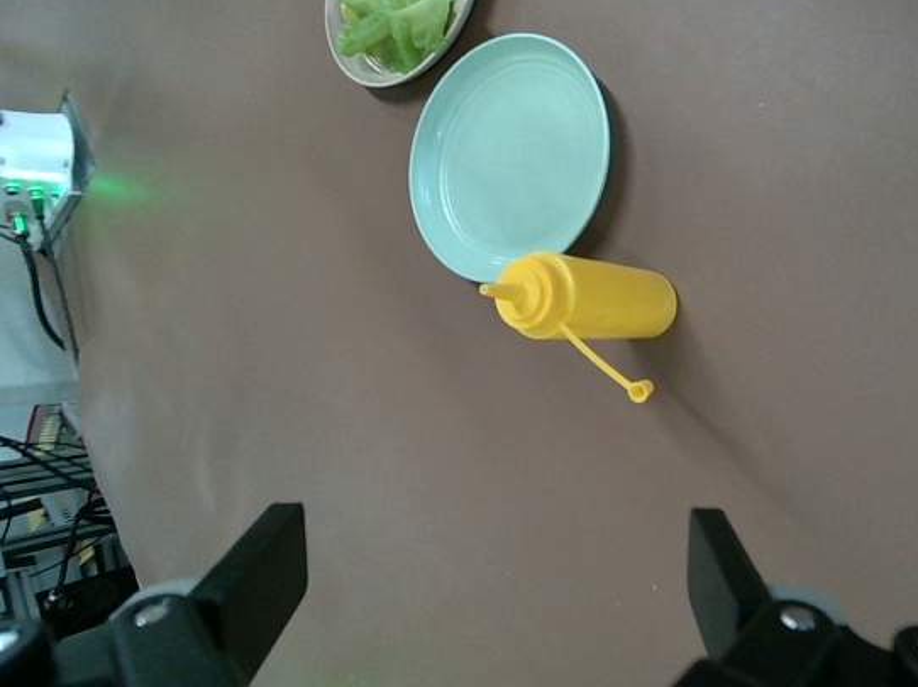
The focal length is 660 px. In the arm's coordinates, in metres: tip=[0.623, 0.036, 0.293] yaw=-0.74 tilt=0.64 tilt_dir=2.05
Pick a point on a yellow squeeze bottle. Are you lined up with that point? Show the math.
Yellow squeeze bottle: at (551, 296)
Going straight down, the gripper lands at: (796, 410)
Gap right in the image ≈ -0.086 m
Gap up in the image ≈ 0.068 m
Image right, in the arm's axes = (cos(yaw), sin(yaw)) = (cos(-0.74), sin(-0.74)) = (0.738, -0.674)
Image up, in the arm's axes = (-sin(yaw), cos(yaw)) = (0.674, 0.738)
Move = gap right × image right + gap up × image up = -0.086 × (0.738, -0.674) + 0.068 × (0.674, 0.738) = (-0.018, 0.108) m
Goal = tip + move = (0.623, 0.036) + (-0.018, 0.108) = (0.605, 0.144) m
Length of the move = √((-0.018)² + 0.108²) = 0.109 m
Lined up (within 0.02 m)? 0.109 ≥ 0.02, so no
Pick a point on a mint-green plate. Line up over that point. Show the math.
Mint-green plate: at (510, 154)
Going straight down, the gripper lands at: (796, 410)
Gap right in the image ≈ -0.215 m
Gap up in the image ≈ 0.197 m
Image right, in the arm's axes = (cos(yaw), sin(yaw)) = (cos(-0.74), sin(-0.74)) = (0.738, -0.674)
Image up, in the arm's axes = (-sin(yaw), cos(yaw)) = (0.674, 0.738)
Move = gap right × image right + gap up × image up = -0.215 × (0.738, -0.674) + 0.197 × (0.674, 0.738) = (-0.026, 0.290) m
Goal = tip + move = (0.623, 0.036) + (-0.026, 0.290) = (0.597, 0.326) m
Length of the move = √((-0.026)² + 0.290²) = 0.291 m
Lined up already (within 0.02 m)? 0.291 ≥ 0.02, so no
